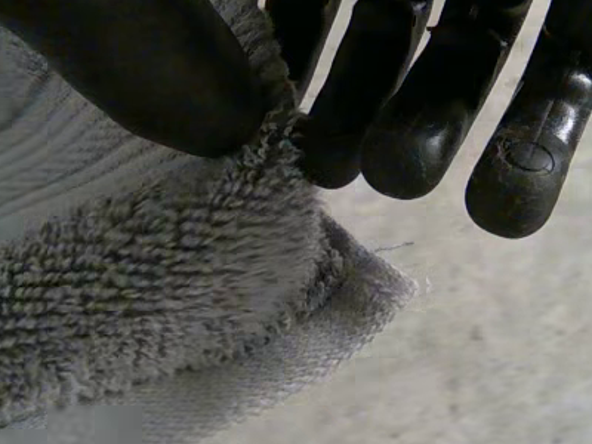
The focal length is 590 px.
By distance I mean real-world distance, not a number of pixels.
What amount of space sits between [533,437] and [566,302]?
14.4 cm

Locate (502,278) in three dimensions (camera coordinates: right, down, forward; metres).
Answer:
(0.218, 0.060, 0.602)

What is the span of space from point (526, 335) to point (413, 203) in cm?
18.1

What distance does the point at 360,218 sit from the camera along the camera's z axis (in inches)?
23.37

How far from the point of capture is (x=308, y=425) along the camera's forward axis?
0.553m

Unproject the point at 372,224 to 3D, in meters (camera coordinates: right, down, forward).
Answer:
(0.078, 0.002, 0.595)

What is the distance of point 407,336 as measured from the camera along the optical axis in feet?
1.904

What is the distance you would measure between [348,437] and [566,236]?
31.7 cm

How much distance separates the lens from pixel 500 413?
22.73 inches

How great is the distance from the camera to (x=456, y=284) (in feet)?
1.954

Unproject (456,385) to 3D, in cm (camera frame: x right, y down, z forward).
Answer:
(16.2, 16.5, 57.7)

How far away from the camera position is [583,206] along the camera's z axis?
628 mm

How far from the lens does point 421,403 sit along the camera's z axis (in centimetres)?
57.0

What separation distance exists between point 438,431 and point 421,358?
0.240 feet

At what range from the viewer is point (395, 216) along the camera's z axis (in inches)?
23.60

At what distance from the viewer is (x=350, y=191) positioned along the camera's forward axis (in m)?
0.600
